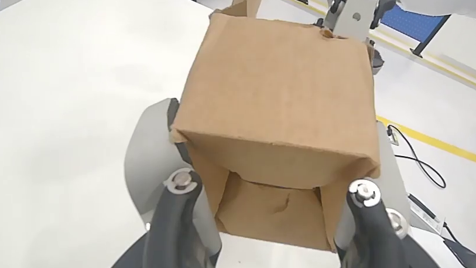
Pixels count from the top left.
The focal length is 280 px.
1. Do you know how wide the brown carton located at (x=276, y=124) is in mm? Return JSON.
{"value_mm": 78}
